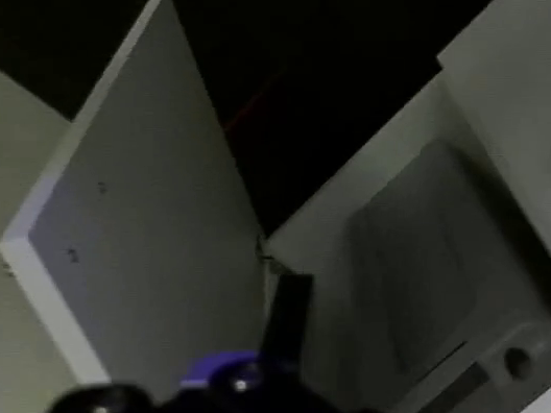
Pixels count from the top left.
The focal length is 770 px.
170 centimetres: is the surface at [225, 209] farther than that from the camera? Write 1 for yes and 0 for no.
0
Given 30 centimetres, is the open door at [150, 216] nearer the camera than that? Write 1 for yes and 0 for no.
0
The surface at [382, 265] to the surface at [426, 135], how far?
about 29 centimetres
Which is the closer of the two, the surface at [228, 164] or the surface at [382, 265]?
the surface at [382, 265]
